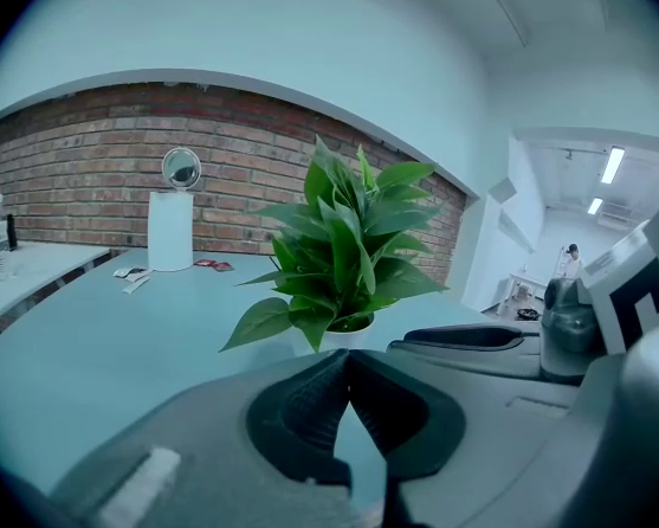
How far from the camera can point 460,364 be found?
6.9 cm

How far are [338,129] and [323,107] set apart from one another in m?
0.151

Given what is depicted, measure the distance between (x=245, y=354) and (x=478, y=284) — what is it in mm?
1897

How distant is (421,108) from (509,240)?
2679mm

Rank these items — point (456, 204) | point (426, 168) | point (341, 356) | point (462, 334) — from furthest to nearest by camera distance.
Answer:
point (456, 204) → point (426, 168) → point (462, 334) → point (341, 356)

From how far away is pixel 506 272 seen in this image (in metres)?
2.309

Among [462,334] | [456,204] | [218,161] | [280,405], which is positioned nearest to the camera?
[280,405]

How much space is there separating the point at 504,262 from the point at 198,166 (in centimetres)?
355.9

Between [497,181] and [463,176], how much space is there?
1.329ft

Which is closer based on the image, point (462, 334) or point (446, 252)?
point (462, 334)

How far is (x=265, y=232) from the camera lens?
0.736 m

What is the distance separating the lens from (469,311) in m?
0.486

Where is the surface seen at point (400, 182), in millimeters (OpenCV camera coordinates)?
(76, -89, 176)

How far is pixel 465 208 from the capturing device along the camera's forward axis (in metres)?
1.268

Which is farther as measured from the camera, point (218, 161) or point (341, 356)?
point (218, 161)

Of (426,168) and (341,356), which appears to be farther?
(426,168)

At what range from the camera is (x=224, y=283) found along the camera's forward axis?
423mm

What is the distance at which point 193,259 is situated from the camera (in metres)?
0.534

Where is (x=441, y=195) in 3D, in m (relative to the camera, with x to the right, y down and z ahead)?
(0.815, -0.505, 1.116)

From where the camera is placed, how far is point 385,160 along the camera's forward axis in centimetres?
85.6

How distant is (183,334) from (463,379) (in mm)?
336

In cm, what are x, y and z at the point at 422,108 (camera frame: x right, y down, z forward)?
(48.8, -85.2, 70.8)

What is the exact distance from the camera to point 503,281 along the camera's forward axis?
2309 millimetres
